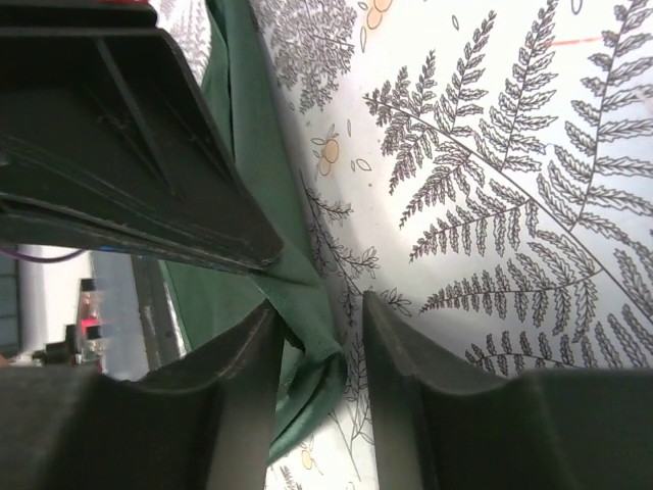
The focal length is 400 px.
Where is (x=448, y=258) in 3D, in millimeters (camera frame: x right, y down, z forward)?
(38, 3, 126)

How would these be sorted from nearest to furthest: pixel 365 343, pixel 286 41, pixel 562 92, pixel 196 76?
1. pixel 562 92
2. pixel 365 343
3. pixel 286 41
4. pixel 196 76

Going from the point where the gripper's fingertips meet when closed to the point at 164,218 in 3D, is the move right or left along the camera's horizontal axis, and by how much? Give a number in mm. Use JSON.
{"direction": "left", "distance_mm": 44}

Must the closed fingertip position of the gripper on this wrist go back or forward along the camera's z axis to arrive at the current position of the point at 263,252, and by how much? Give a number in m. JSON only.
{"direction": "back", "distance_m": 0.022}

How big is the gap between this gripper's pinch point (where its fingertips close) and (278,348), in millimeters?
29

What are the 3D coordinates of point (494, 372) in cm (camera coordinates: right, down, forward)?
(4.9, 3.6, 11.6)

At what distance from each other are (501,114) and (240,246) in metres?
0.084

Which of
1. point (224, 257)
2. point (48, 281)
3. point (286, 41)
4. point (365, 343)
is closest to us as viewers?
point (224, 257)

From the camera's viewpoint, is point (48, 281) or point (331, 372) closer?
point (331, 372)

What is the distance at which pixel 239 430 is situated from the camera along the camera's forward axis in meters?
0.076

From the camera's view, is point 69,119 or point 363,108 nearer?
point 69,119

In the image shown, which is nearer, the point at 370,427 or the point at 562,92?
the point at 562,92

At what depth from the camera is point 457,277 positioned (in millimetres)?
124

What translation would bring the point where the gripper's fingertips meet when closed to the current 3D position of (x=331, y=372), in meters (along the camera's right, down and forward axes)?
(0.003, 0.029, 0.008)

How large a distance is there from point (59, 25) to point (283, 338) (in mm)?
111

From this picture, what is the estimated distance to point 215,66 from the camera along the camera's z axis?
0.247 m

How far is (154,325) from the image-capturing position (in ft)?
1.410

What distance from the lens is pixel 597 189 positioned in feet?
0.304

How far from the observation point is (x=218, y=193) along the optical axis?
127 millimetres

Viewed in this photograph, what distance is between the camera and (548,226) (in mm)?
102

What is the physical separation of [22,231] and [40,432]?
0.329 feet

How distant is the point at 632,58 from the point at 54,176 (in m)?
0.135

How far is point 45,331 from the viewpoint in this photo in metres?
1.997

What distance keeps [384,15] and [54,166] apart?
118mm

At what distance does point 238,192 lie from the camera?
0.432 feet

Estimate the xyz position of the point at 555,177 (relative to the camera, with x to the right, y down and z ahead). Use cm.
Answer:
(5.7, -1.8, 10.0)

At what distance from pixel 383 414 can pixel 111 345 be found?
709 mm
